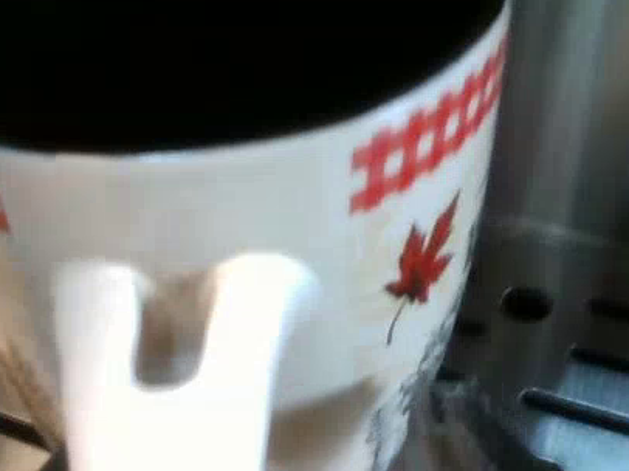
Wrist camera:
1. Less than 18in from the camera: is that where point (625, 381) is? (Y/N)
Y
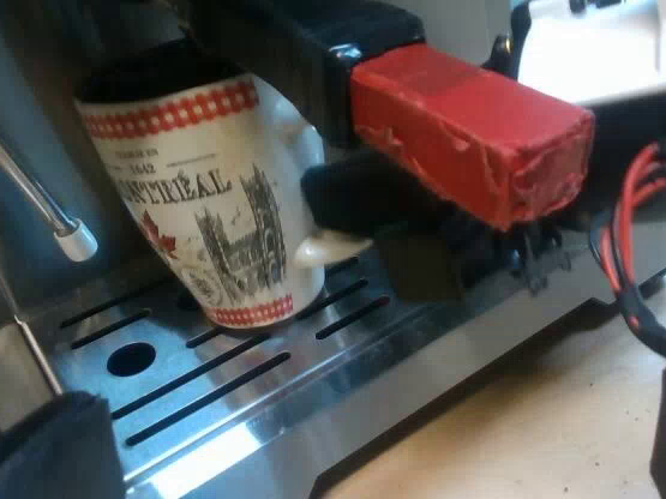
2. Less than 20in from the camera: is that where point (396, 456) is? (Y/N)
Y
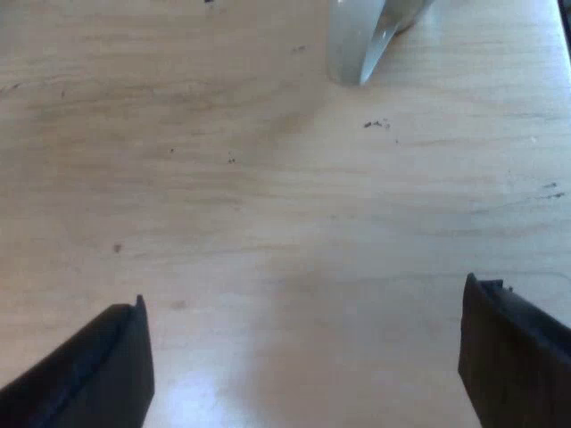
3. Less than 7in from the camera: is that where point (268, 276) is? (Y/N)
N
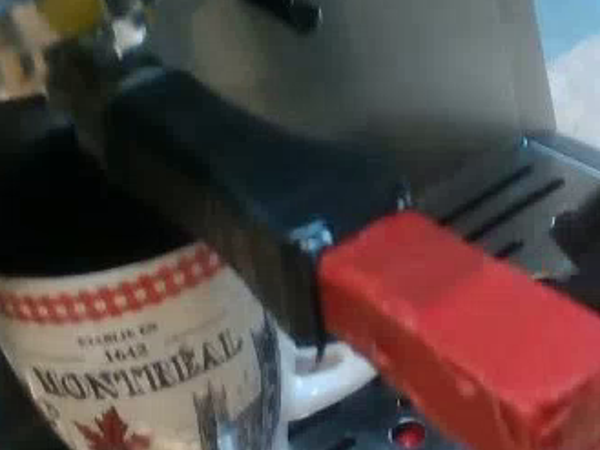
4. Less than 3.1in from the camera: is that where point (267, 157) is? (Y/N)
N
